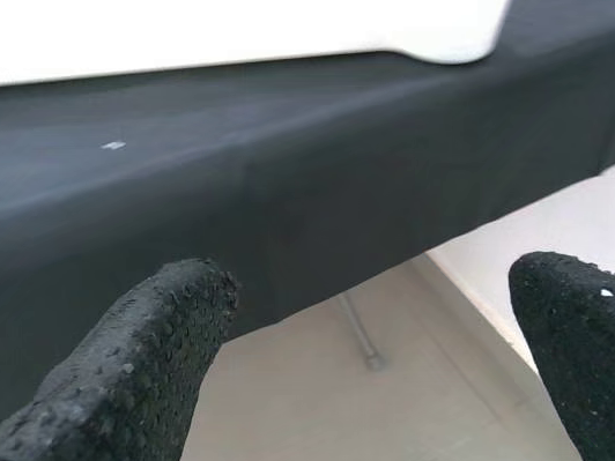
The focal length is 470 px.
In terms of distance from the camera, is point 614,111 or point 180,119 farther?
point 614,111

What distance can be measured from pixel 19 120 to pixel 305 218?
0.141 metres

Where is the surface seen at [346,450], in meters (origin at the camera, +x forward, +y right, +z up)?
(0.809, 0.068, -0.383)

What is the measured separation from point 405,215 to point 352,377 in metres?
0.690

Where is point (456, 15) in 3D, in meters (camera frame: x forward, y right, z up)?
(0.225, 0.073, 0.105)

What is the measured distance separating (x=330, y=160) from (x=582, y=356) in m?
0.163

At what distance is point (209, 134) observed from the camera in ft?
0.699

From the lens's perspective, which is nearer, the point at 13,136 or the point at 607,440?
the point at 607,440

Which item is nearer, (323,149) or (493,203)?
(323,149)

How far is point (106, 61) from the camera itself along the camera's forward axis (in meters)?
0.228

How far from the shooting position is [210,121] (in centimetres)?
21.9

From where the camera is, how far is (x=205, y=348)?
0.287 ft

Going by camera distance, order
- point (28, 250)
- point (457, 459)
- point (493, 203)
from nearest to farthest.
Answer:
1. point (28, 250)
2. point (493, 203)
3. point (457, 459)

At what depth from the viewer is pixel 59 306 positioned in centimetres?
20.3

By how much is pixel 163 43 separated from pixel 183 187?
3.04 inches

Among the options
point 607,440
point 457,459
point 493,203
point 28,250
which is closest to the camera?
point 607,440

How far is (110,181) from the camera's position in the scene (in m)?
0.195

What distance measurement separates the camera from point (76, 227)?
0.191 meters

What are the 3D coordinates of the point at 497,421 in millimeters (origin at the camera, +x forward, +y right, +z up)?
(835, 349, -350)

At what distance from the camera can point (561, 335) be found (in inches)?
3.13

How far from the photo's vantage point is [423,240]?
0.280 metres

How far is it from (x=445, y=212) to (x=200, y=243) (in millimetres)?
145

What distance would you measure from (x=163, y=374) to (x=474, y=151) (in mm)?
233
